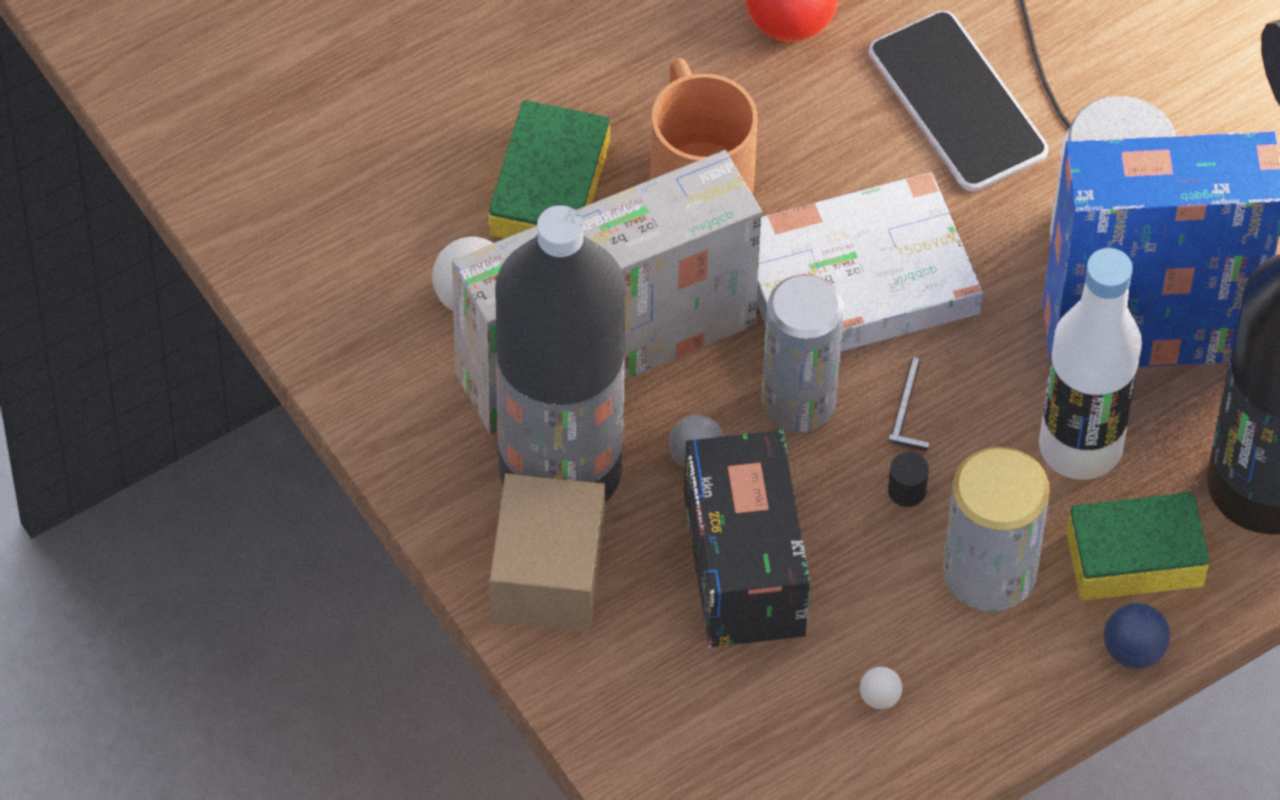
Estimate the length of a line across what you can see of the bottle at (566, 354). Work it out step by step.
Actual span ≈ 8.7 cm
Endpoints: (496, 354), (624, 354)
Span in pixels = 624 - 496 = 128 px
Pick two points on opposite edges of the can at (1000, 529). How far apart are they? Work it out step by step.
Actual span ≈ 6.5 cm
Endpoints: (948, 522), (1042, 536)
Span in pixels = √((1042 - 948)² + (536 - 522)²) = 95 px
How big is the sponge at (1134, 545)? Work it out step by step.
Actual span ≈ 9.4 cm
Endpoints: (1071, 553), (1204, 538)
Span in pixels = √((1204 - 1071)² + (553 - 538)²) = 134 px
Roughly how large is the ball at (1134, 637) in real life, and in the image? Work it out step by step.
Actual span ≈ 4.5 cm
Endpoints: (1113, 658), (1160, 612)
Span in pixels = √((1160 - 1113)² + (658 - 612)²) = 66 px
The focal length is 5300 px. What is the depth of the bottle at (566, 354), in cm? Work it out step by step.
Depth = focal length · actual span / span in pixels = 5300 · 8.7 / 128 = 360.2 cm
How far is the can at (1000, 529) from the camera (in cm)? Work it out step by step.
Depth = focal length · actual span / span in pixels = 5300 · 6.5 / 95 = 362.6 cm
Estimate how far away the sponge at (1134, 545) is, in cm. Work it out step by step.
Depth = focal length · actual span / span in pixels = 5300 · 9.4 / 134 = 371.8 cm
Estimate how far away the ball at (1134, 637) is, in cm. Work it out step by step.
Depth = focal length · actual span / span in pixels = 5300 · 4.5 / 66 = 361.4 cm
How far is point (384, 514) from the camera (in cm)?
373.5
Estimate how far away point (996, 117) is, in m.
3.91
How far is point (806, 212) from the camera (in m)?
3.84
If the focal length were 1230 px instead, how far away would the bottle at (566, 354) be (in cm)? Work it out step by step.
Depth = focal length · actual span / span in pixels = 1230 · 8.7 / 128 = 83.6 cm
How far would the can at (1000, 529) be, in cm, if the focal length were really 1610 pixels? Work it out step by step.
Depth = focal length · actual span / span in pixels = 1610 · 6.5 / 95 = 110.2 cm
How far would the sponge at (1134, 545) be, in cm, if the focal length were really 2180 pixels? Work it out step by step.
Depth = focal length · actual span / span in pixels = 2180 · 9.4 / 134 = 152.9 cm
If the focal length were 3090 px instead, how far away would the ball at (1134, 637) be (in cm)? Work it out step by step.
Depth = focal length · actual span / span in pixels = 3090 · 4.5 / 66 = 210.7 cm
